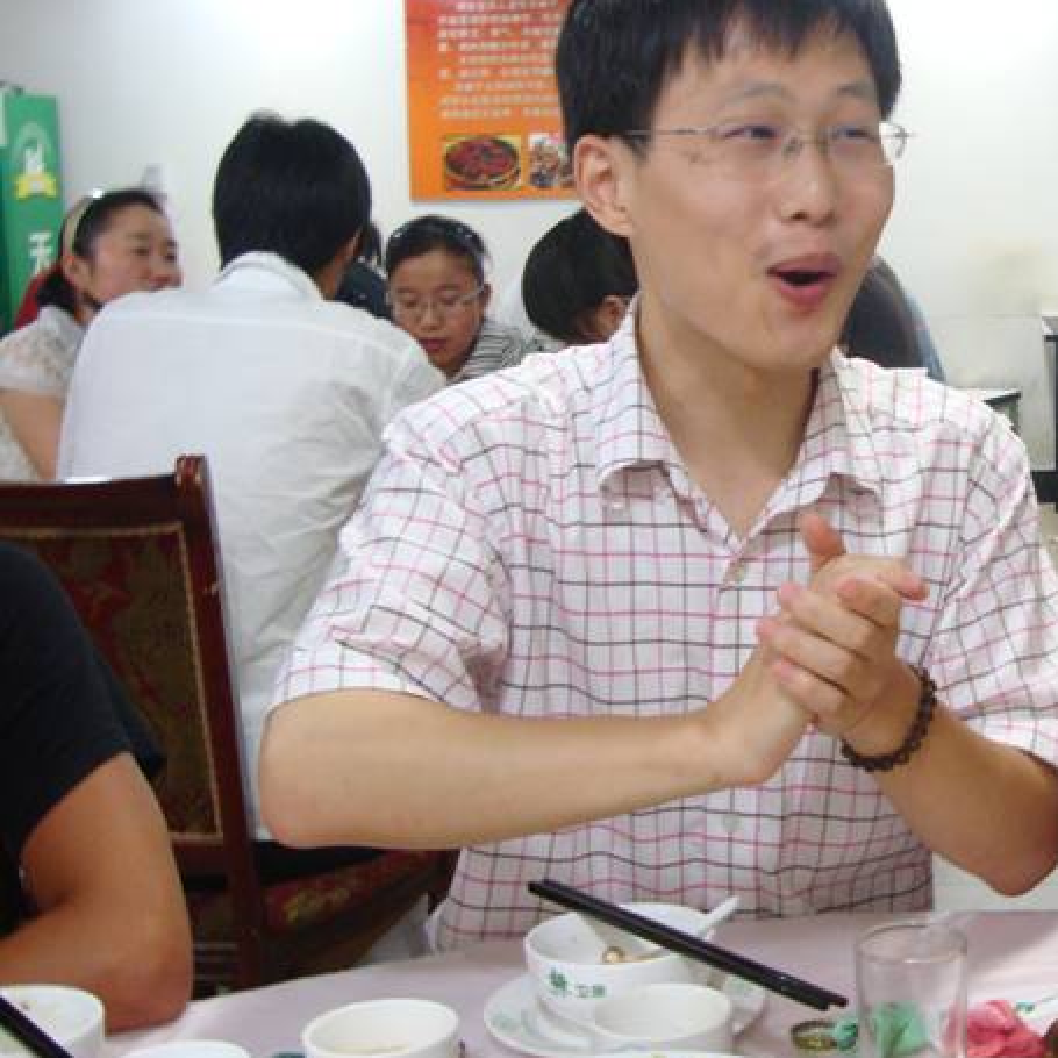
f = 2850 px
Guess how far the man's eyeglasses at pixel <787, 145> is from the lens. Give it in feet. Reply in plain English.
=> The distance between the lens and the man's eyeglasses at pixel <787, 145> is 4.8 feet.
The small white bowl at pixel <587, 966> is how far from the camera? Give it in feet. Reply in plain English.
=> Seen from the camera, the small white bowl at pixel <587, 966> lies at a depth of 4.2 feet.
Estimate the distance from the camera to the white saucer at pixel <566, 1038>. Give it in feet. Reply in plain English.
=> The depth of the white saucer at pixel <566, 1038> is 4.2 feet.
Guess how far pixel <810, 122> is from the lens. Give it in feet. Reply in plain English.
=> The z-distance from the camera to pixel <810, 122> is 4.8 feet.
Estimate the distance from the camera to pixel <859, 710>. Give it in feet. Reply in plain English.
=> From the lens, pixel <859, 710> is about 4.5 feet away.
